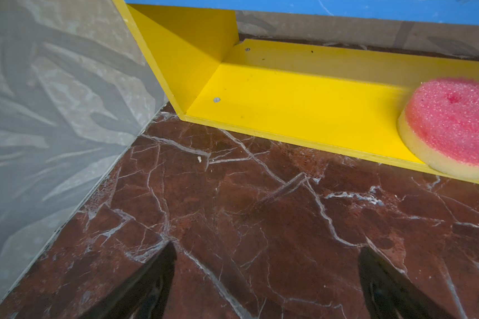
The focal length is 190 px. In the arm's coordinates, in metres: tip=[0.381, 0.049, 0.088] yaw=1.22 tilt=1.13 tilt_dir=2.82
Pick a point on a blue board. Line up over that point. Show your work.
Blue board: pixel (469, 4)
Spot straight below the gripper: (270, 279)
Error right in the image ~ 0.110 m
Error up in the image ~ 0.096 m
Image right, in the arm's axes = (cos(yaw), sin(yaw)) = (cos(1.22), sin(1.22)) = (0.344, 0.939)
Image up, in the arm's axes = (-sin(yaw), cos(yaw)) = (-0.939, 0.344)
Move = error right * image right + error up * image up = 0.110 * (0.344, 0.939) + 0.096 * (-0.939, 0.344) = (-0.052, 0.136) m
Goal = tip + move = (0.381, 0.049) + (-0.052, 0.136) = (0.329, 0.185) m
Distance to move = sqrt((-0.052)**2 + 0.136**2) = 0.146 m
Already lined up (within 0.02 m)? 0.146 >= 0.02, so no
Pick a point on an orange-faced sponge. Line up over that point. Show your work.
Orange-faced sponge: pixel (467, 125)
Spot straight below the gripper: (270, 279)
Error right in the image ~ 0.182 m
Error up in the image ~ 0.102 m
Image right, in the arm's axes = (cos(yaw), sin(yaw)) = (cos(1.22), sin(1.22)) = (0.344, 0.939)
Image up, in the arm's axes = (-sin(yaw), cos(yaw)) = (-0.939, 0.344)
Move = error right * image right + error up * image up = 0.182 * (0.344, 0.939) + 0.102 * (-0.939, 0.344) = (-0.033, 0.206) m
Goal = tip + move = (0.381, 0.049) + (-0.033, 0.206) = (0.348, 0.255) m
Distance to move = sqrt((-0.033)**2 + 0.206**2) = 0.209 m
Already lined up (within 0.02 m)? 0.209 >= 0.02, so no
